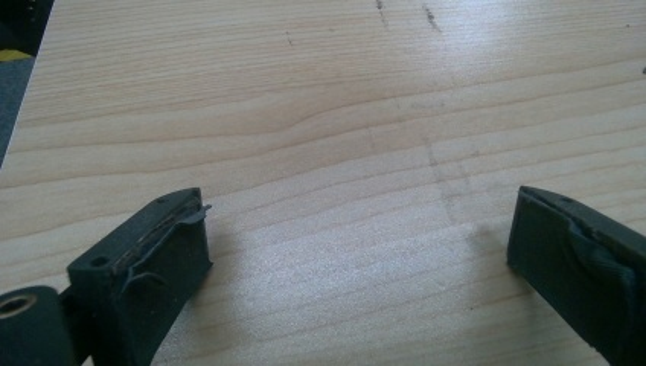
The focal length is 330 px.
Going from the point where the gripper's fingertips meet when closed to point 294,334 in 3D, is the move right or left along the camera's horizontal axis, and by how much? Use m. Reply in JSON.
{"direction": "left", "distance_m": 0.017}

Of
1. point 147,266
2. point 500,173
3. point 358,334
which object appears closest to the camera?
point 147,266

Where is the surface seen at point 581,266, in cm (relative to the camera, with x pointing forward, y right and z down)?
(6.6, 5.2, 1.7)

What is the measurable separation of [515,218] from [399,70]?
7.5cm

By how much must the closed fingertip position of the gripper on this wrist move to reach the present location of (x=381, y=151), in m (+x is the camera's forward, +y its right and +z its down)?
(0.003, 0.011, -0.018)

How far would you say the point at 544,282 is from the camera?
0.247 ft

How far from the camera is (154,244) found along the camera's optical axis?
0.220 feet

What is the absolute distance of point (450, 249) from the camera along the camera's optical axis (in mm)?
101

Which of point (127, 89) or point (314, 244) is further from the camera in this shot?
point (127, 89)

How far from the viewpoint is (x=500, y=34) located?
0.466 ft

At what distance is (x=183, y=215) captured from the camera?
3.06 inches

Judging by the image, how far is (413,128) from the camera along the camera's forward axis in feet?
0.394

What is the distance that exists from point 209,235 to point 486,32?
5.50 inches

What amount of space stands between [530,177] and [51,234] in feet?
0.516

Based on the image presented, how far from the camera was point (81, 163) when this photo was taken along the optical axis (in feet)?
0.376

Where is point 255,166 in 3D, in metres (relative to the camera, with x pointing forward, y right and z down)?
(0.114, -0.023, -0.006)

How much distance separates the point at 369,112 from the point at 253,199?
53mm

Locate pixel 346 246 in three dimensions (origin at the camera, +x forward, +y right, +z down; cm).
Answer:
(10.1, 0.7, 1.9)

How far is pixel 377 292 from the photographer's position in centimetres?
9.5

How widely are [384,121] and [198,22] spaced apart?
0.314 ft

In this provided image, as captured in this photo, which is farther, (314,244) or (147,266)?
(314,244)

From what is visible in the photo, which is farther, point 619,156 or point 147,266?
point 619,156

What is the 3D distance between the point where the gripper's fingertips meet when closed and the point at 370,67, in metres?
0.059

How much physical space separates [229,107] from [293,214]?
0.050 metres

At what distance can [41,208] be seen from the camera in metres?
0.107

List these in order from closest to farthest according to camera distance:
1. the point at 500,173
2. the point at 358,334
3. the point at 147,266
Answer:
1. the point at 147,266
2. the point at 358,334
3. the point at 500,173

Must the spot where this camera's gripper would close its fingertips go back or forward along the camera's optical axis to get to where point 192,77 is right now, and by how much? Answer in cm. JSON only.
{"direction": "forward", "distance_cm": 1.9}
